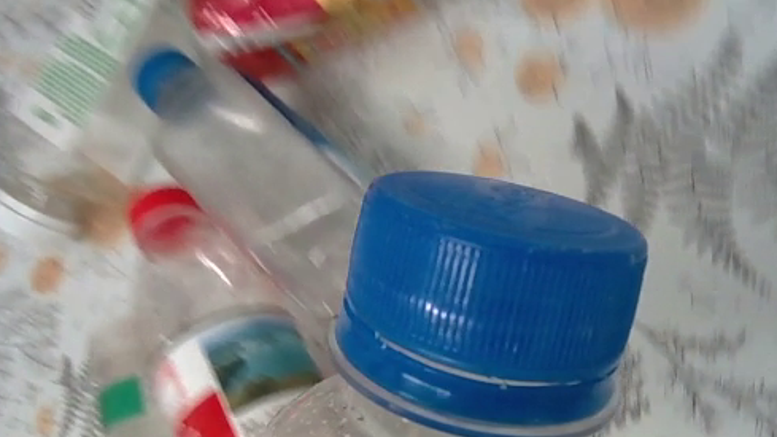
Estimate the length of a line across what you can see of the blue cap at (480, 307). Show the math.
Physical size: about 3.2 cm
Edge pixels: (348, 278), (627, 340)
Size in pixels = sqrt((627 - 348)^2 + (340 - 278)^2) = 286 px
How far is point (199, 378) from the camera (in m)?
0.221
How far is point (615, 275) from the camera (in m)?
0.065
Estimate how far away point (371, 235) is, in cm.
6.8
